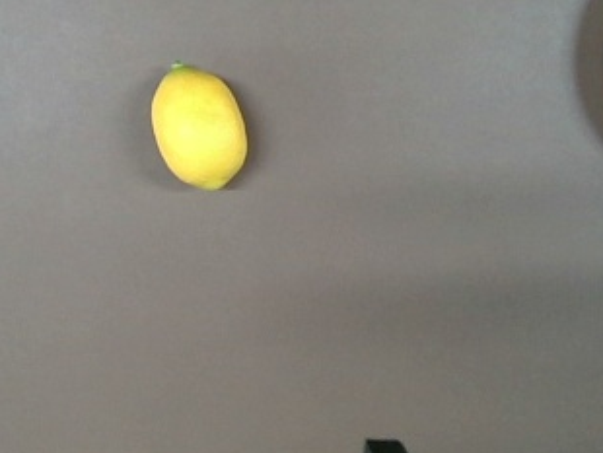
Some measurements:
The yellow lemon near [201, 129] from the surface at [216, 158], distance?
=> 1 inch
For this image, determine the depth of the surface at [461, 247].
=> 23 inches
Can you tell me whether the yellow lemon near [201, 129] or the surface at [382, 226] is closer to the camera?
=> the yellow lemon near [201, 129]
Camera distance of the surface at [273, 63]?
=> 22 inches
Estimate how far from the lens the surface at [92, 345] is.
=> 23 inches
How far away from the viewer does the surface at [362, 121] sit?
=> 23 inches
